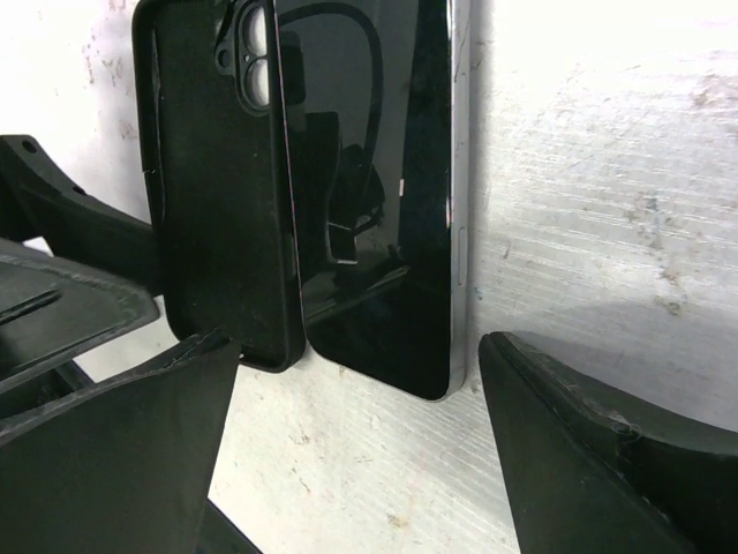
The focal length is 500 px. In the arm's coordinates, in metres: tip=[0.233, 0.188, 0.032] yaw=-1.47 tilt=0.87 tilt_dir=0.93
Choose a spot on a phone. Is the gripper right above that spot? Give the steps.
Phone: at (373, 52)
Spot straight below the gripper: (403, 315)
Offset right in the image ≈ -0.014 m
Offset up in the image ≈ 0.081 m
Image right, in the arm's axes = (cos(yaw), sin(yaw)) = (cos(-1.47), sin(-1.47)) = (0.101, -0.995)
Image up, in the arm's axes = (-sin(yaw), cos(yaw)) = (0.995, 0.101)
Move = offset right × image right + offset up × image up = -0.014 × (0.101, -0.995) + 0.081 × (0.995, 0.101) = (0.079, 0.022) m
Target = tip + move = (0.233, 0.188) + (0.079, 0.022) = (0.312, 0.210) m
Distance to move = √(0.079² + 0.022²) = 0.082 m
Lined up (within 0.02 m)? 0.082 ≥ 0.02, so no
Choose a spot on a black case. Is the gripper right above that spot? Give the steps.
Black case: at (213, 144)
Spot straight below the gripper: (403, 315)
Offset right in the image ≈ -0.101 m
Offset up in the image ≈ 0.049 m
Image right, in the arm's axes = (cos(yaw), sin(yaw)) = (cos(-1.47), sin(-1.47)) = (0.101, -0.995)
Image up, in the arm's axes = (-sin(yaw), cos(yaw)) = (0.995, 0.101)
Move = offset right × image right + offset up × image up = -0.101 × (0.101, -0.995) + 0.049 × (0.995, 0.101) = (0.039, 0.105) m
Target = tip + move = (0.233, 0.188) + (0.039, 0.105) = (0.272, 0.293) m
Distance to move = √(0.039² + 0.105²) = 0.112 m
Lined up (within 0.02 m)? 0.112 ≥ 0.02, so no
